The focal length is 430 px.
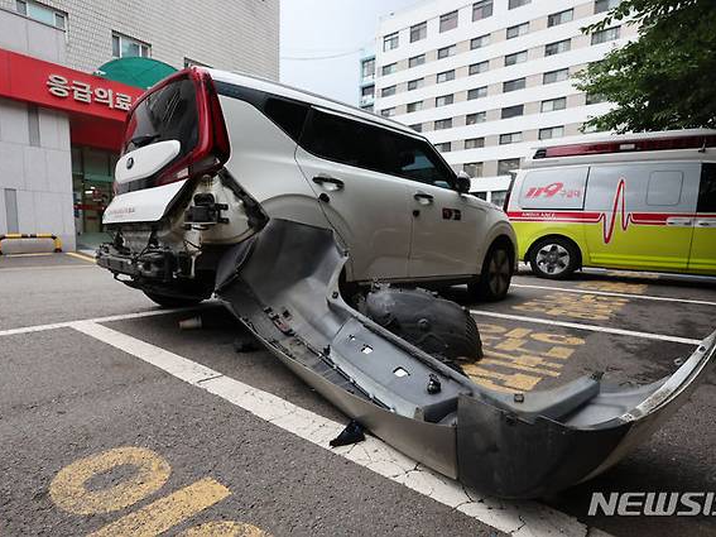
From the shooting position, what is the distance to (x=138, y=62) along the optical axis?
12.7 metres

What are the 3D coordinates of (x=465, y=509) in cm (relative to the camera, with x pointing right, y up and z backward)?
(36, -81, -145)

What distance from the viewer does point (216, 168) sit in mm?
2676

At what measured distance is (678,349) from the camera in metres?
3.51

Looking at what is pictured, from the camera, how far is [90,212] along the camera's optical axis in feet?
47.9

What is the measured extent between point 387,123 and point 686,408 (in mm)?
3157

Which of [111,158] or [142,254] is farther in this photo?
[111,158]

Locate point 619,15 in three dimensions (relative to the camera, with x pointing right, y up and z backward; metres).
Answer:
(3.80, 3.68, -6.32)

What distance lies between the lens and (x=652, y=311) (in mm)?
5178

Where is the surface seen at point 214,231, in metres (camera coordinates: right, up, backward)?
(-0.94, 0.24, -2.76)

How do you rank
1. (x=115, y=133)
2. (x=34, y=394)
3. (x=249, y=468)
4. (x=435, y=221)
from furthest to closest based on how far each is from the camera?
1. (x=115, y=133)
2. (x=435, y=221)
3. (x=34, y=394)
4. (x=249, y=468)

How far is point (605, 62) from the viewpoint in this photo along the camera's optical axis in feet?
35.1

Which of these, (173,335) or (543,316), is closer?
(173,335)

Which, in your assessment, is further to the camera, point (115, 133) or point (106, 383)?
point (115, 133)

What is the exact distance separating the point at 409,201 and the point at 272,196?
156 centimetres

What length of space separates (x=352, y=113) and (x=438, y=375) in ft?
8.91

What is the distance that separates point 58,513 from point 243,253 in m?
1.77

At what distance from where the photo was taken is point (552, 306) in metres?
5.32

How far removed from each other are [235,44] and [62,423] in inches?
752

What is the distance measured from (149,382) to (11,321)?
7.22ft

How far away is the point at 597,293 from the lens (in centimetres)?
653

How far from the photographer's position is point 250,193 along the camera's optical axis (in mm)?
2776

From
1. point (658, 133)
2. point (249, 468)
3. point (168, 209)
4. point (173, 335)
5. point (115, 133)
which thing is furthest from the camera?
point (115, 133)
